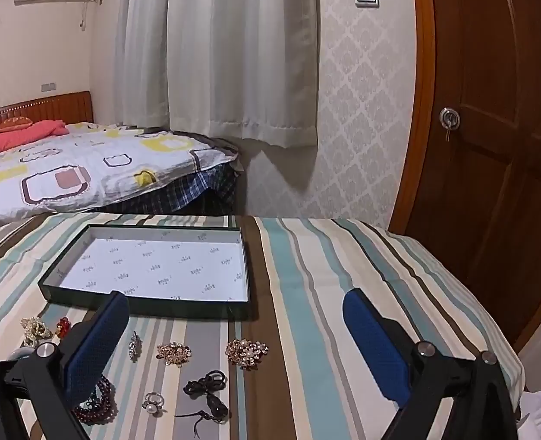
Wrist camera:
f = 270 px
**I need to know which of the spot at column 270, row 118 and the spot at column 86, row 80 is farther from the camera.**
spot at column 86, row 80

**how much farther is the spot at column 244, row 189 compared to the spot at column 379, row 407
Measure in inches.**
40.4

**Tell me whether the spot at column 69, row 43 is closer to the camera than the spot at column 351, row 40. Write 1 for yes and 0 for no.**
0

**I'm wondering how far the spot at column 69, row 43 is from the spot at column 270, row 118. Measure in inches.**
103.0

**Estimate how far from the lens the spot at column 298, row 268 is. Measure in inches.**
18.4

